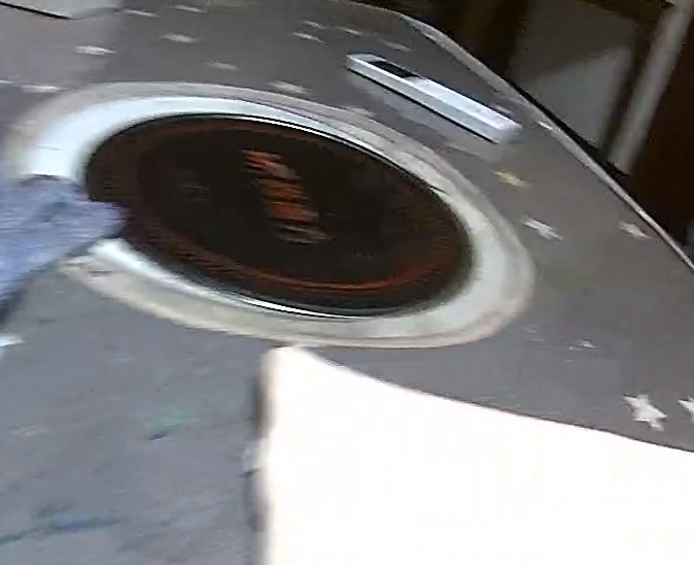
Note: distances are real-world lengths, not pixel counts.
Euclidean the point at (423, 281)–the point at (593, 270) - 150 mm
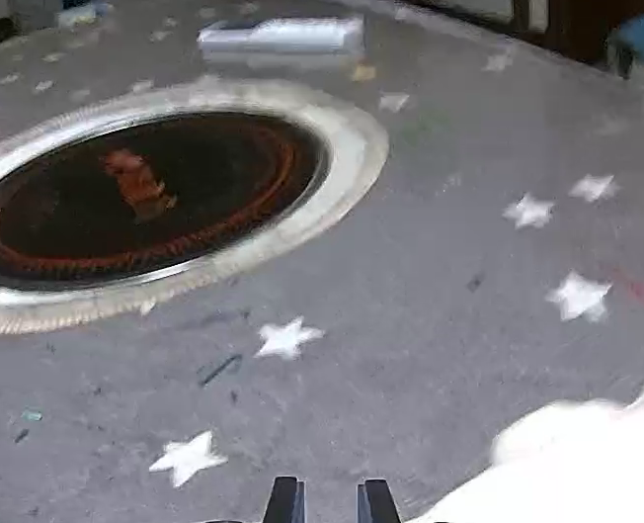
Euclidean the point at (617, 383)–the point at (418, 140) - 233 mm
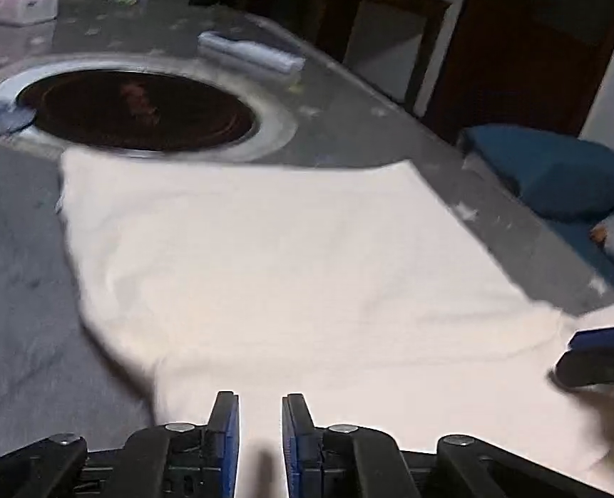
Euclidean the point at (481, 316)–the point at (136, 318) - 197 mm
